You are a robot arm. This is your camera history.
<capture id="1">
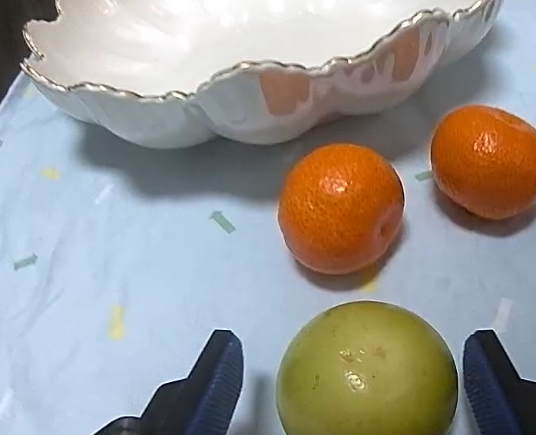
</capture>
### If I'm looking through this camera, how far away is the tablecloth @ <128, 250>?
7.7 in

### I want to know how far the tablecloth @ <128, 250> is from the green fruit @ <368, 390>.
5.1 in

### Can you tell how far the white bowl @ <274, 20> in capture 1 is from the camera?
12.0 in

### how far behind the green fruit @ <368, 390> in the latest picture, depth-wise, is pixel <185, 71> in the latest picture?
7.1 in

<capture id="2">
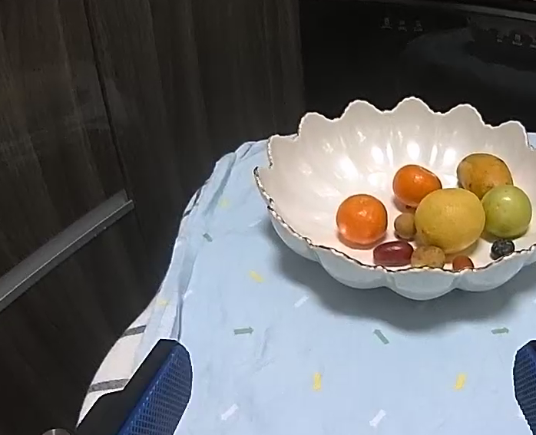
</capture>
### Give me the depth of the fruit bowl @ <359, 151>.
19.3 in

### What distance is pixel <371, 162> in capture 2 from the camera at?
19.2 in

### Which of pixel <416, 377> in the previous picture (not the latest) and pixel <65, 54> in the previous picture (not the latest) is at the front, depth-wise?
pixel <416, 377> in the previous picture (not the latest)

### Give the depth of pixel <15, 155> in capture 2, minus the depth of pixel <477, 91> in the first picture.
10.9 in

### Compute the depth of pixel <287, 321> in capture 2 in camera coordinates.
13.7 in

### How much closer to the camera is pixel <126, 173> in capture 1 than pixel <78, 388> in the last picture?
16.3 in

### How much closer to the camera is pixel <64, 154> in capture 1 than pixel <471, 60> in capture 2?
15.4 in

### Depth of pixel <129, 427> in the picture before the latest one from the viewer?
3.2 in

